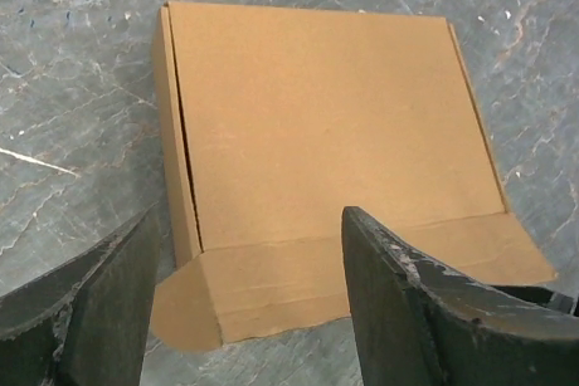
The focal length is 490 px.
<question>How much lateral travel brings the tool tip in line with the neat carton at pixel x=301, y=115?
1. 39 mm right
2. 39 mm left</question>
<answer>1</answer>
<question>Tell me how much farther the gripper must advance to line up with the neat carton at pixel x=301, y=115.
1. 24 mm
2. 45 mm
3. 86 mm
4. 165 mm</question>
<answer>4</answer>
